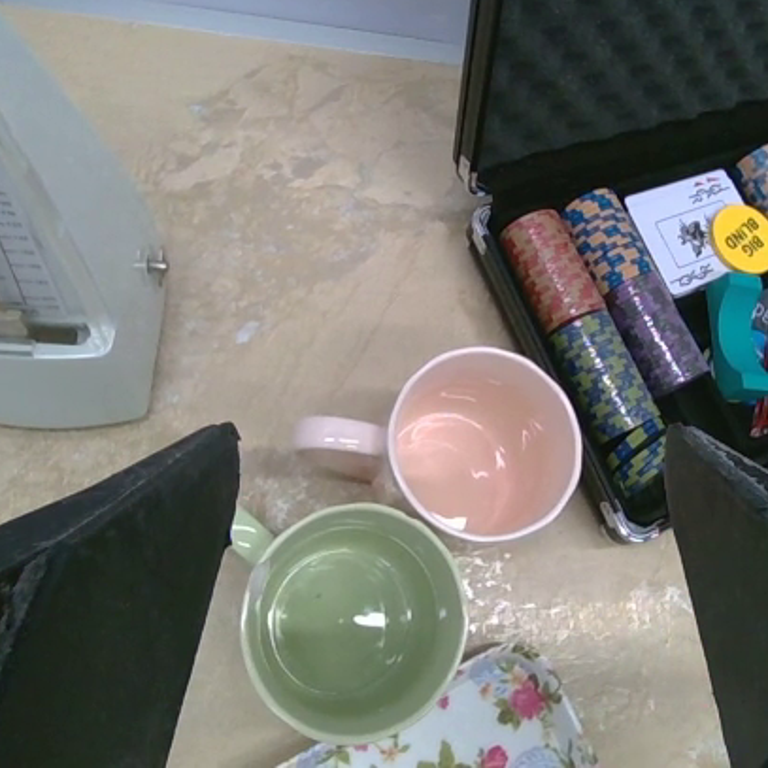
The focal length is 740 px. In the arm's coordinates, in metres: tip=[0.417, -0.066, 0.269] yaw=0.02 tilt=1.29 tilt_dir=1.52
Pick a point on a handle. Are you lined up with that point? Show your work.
Handle: at (319, 433)
Going straight down, the gripper lands at: (350, 575)
Error right in the image ≈ -0.022 m
Error up in the image ≈ 0.050 m
Image right, in the arm's axes = (cos(yaw), sin(yaw)) = (cos(0.02), sin(0.02)) = (1.000, 0.020)
Image up, in the arm's axes = (-sin(yaw), cos(yaw)) = (-0.020, 1.000)
Move = error right · image right + error up · image up = -0.022 · (1.000, 0.020) + 0.050 · (-0.020, 1.000) = (-0.023, 0.050) m
Target = tip + move = (0.417, -0.066) + (-0.023, 0.050) = (0.394, -0.016) m
Distance to move = √((-0.023)² + 0.050²) = 0.055 m
Lined up (within 0.02 m)? 0.055 ≥ 0.02, so no
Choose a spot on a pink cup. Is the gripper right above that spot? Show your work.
Pink cup: at (480, 446)
Going straight down, the gripper lands at: (350, 575)
Error right in the image ≈ 0.066 m
Error up in the image ≈ 0.070 m
Image right, in the arm's axes = (cos(yaw), sin(yaw)) = (cos(0.02), sin(0.02)) = (1.000, 0.020)
Image up, in the arm's axes = (-sin(yaw), cos(yaw)) = (-0.020, 1.000)
Move = error right · image right + error up · image up = 0.066 · (1.000, 0.020) + 0.070 · (-0.020, 1.000) = (0.065, 0.071) m
Target = tip + move = (0.417, -0.066) + (0.065, 0.071) = (0.482, 0.005) m
Distance to move = √(0.065² + 0.071²) = 0.096 m
Lined up (within 0.02 m)? 0.096 ≥ 0.02, so no
